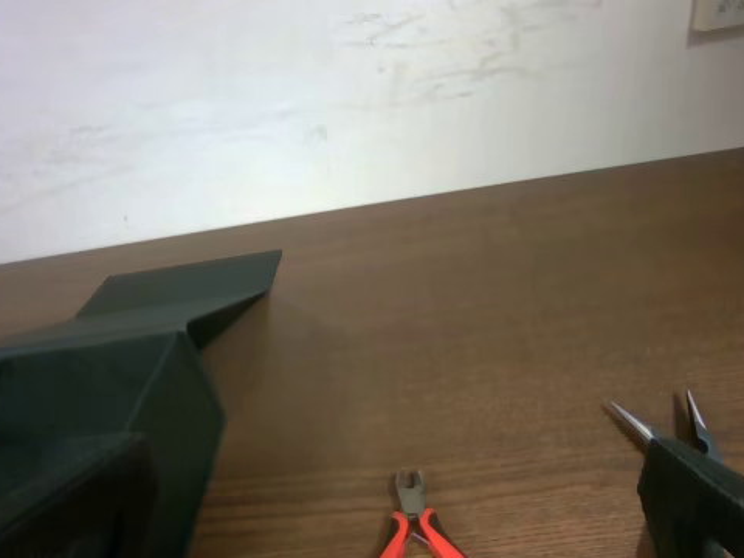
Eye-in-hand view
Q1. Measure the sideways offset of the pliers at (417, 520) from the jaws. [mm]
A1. right: 10

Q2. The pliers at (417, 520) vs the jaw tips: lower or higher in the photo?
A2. lower

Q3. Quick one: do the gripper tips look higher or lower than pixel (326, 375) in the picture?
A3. lower

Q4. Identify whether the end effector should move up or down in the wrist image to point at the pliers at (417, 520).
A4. down

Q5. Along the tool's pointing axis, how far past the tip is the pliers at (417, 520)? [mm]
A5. 116

